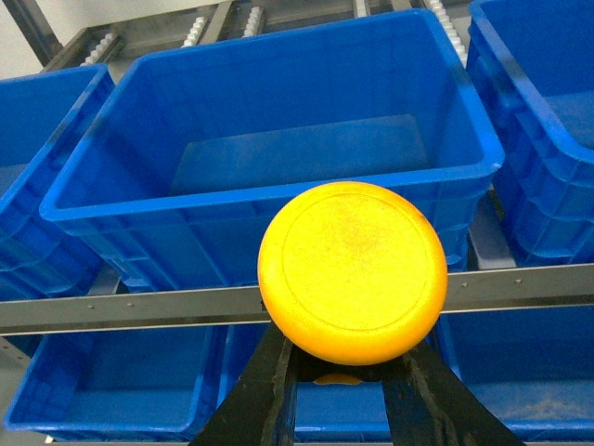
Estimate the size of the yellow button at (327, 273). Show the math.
True size ~ 3.6 cm
Opposite edges: (258, 273), (446, 273)
Size in the image = 446 - 258 = 188 px
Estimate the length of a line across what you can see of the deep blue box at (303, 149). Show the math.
True size ~ 42.4 cm
Opposite edges: (65, 168), (494, 134)
Size in the image = sqrt((494 - 65)**2 + (168 - 134)**2) = 430 px
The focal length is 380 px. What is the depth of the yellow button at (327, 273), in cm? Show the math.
Distance from the camera = focal length * true size / size in the image = 380 * 3.6 / 188 = 7.3 cm
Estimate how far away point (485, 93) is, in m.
0.434
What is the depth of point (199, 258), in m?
0.400
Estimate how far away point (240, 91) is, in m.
0.579
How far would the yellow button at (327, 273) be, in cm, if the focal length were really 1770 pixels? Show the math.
Distance from the camera = focal length * true size / size in the image = 1770 * 3.6 / 188 = 33.9 cm
